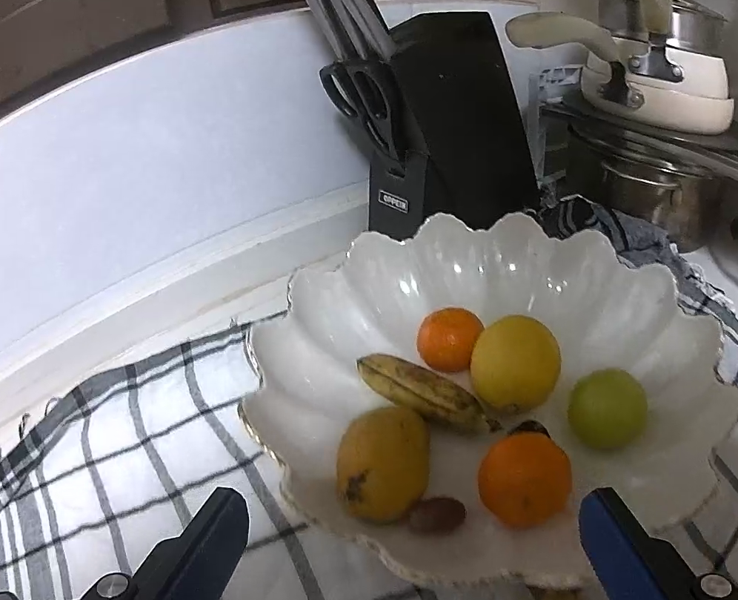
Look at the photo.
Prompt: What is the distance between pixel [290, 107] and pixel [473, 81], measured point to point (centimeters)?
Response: Roughly 17 centimeters.

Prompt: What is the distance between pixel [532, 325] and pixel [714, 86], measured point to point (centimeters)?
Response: Roughly 34 centimeters.

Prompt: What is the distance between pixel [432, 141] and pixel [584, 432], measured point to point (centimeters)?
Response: Roughly 24 centimeters.

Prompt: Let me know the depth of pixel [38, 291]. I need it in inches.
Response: 13 inches, roughly.

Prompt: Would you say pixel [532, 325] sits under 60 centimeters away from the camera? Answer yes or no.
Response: Yes.

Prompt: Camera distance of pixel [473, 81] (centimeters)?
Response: Looks like 33 centimeters.

